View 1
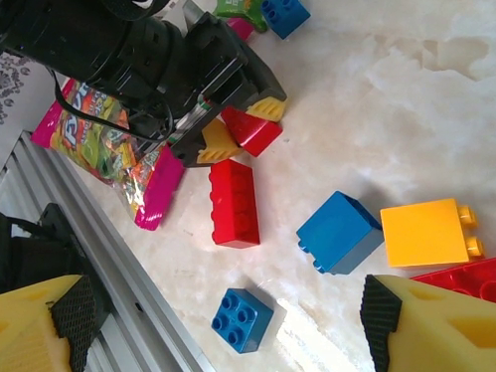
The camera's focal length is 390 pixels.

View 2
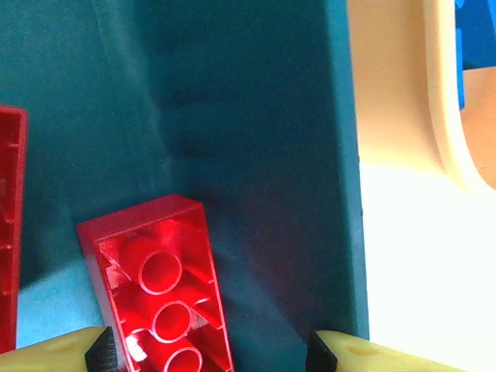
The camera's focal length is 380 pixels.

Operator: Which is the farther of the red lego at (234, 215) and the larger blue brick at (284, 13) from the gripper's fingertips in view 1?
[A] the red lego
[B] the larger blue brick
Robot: [B]
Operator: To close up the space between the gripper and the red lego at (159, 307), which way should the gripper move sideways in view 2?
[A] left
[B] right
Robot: [A]
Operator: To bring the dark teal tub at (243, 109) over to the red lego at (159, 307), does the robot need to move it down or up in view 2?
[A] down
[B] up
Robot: [A]
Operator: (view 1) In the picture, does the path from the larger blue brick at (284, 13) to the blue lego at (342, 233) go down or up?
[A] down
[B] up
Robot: [A]
